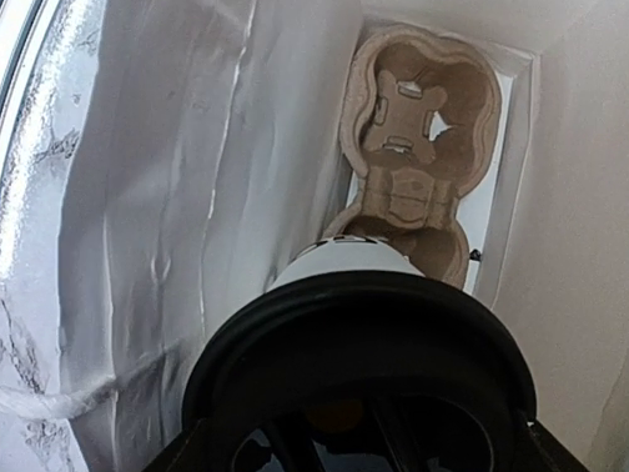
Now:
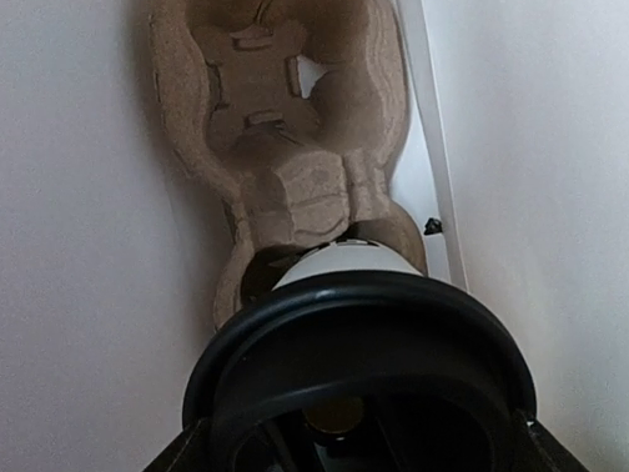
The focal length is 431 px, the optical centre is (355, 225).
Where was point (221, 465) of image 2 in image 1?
on the gripper
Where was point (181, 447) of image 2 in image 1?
on the gripper
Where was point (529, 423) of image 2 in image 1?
on the gripper
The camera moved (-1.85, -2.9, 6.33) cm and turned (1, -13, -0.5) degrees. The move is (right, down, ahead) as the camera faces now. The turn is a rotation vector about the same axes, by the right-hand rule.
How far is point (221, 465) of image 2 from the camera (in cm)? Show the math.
Same point in image 1: it moves with the camera, so can't triangulate
Estimated depth ≈ 7.5 cm
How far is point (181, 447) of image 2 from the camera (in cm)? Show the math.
Same point in image 1: it moves with the camera, so can't triangulate
Estimated depth ≈ 7.7 cm
